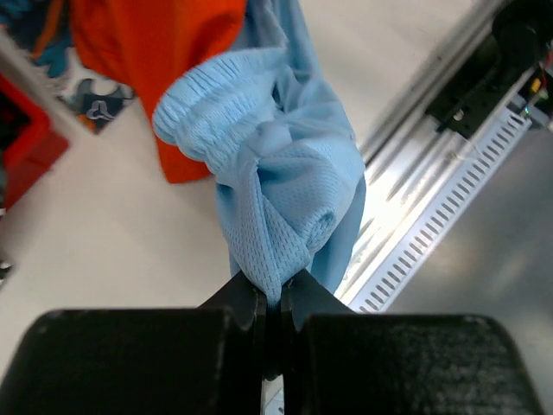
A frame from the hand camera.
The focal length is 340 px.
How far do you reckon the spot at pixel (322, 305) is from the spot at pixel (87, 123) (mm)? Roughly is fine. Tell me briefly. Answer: About 472 millimeters.
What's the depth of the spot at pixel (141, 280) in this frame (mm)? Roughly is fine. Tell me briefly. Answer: Somewhere near 420 millimeters.
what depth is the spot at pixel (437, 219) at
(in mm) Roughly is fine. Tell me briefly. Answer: Around 425 millimeters.
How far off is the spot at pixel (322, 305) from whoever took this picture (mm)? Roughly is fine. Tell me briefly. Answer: About 79 millimeters.
